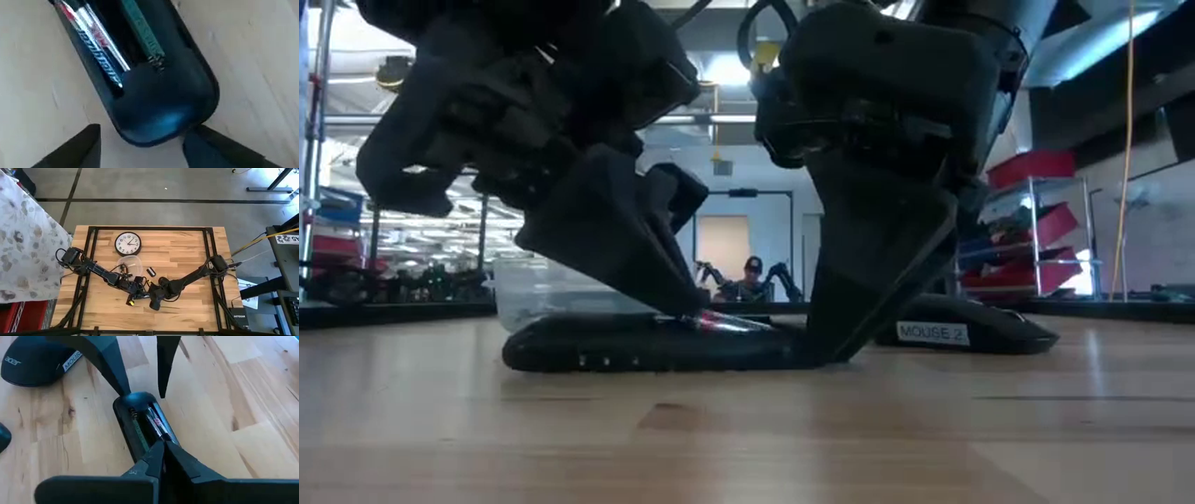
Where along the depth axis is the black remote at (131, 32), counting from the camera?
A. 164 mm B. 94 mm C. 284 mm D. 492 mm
B
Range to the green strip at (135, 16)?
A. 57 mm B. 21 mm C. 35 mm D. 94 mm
D
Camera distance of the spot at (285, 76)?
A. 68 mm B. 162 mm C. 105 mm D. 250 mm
C
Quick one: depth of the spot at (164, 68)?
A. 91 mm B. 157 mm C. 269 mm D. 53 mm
A
